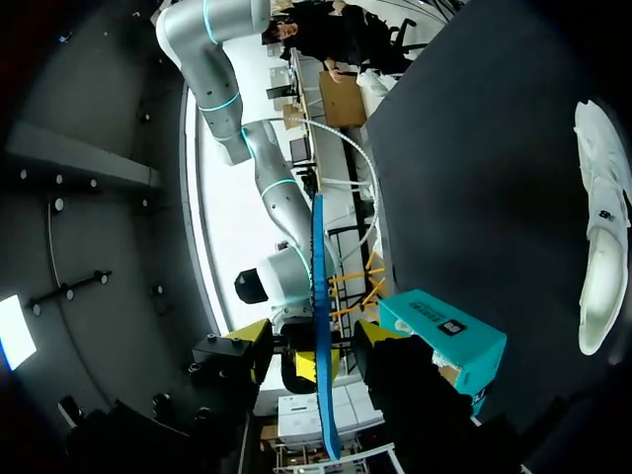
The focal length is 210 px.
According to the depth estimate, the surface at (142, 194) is 2.20 metres from the camera.
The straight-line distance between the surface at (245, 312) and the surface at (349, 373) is 2.03 metres.
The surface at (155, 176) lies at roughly 2.27 metres from the camera.
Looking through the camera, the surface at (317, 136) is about 3.05 metres away.
